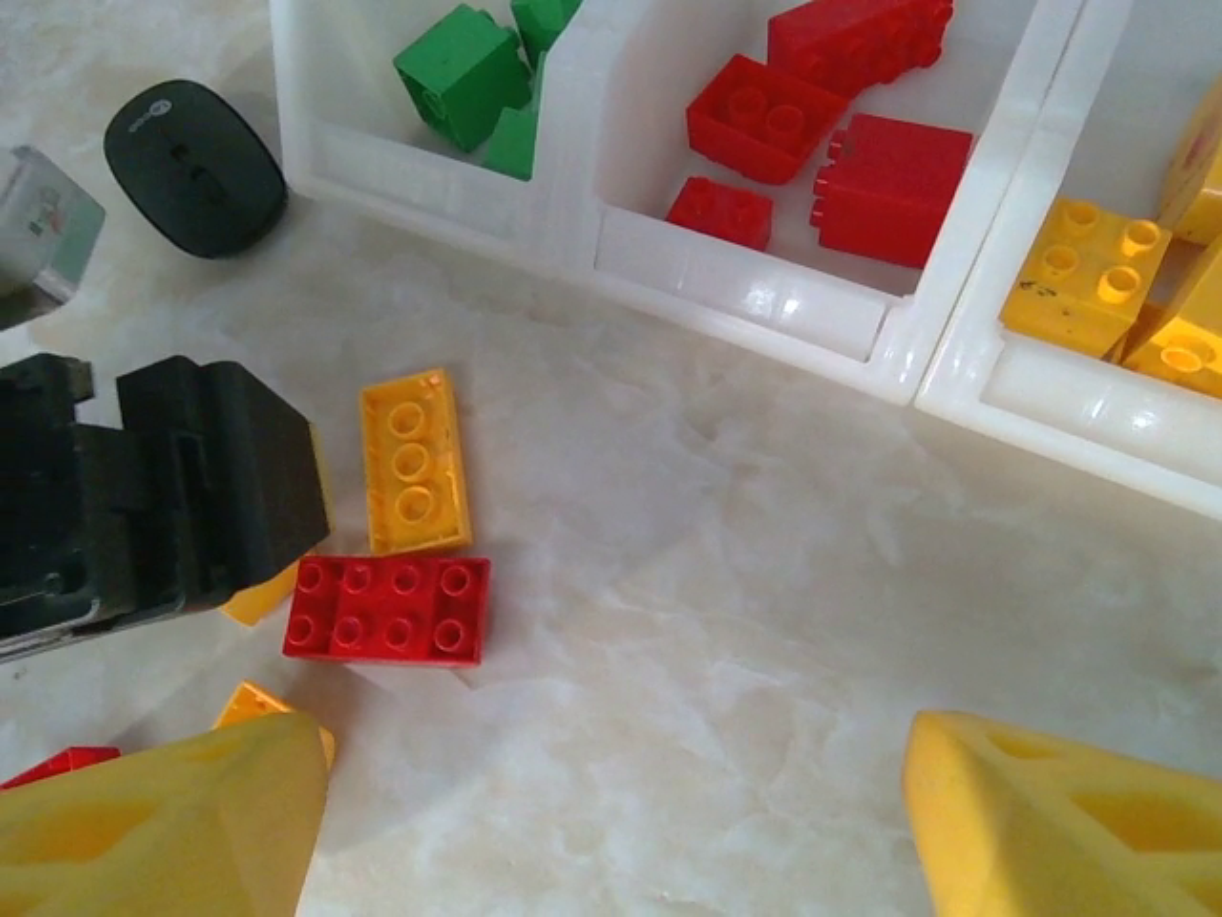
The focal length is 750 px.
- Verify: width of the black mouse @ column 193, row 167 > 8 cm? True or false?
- False
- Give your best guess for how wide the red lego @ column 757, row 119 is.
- 4.5 cm
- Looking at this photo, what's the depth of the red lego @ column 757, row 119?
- 26.5 cm
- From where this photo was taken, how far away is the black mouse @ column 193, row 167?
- 30.3 cm
